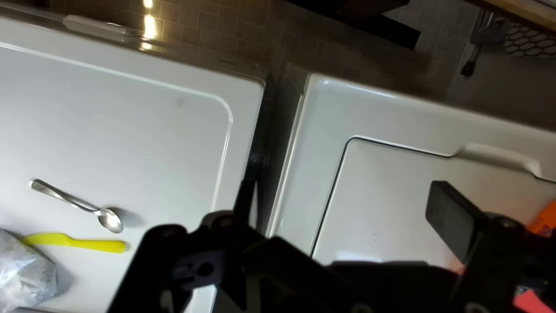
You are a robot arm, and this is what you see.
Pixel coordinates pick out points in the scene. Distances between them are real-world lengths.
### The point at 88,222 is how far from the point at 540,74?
It comes to 47 inches.

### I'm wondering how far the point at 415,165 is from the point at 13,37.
That's roughly 25 inches.

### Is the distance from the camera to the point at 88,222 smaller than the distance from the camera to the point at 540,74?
Yes

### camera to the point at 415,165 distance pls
Roughly 21 inches from the viewpoint.

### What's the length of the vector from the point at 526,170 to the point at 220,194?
About 21 inches apart.

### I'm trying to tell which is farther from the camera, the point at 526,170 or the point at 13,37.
That would be the point at 526,170.

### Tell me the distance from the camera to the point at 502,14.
It's roughly 20 inches from the lens.

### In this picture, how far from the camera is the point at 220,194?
Estimated at 21 inches.

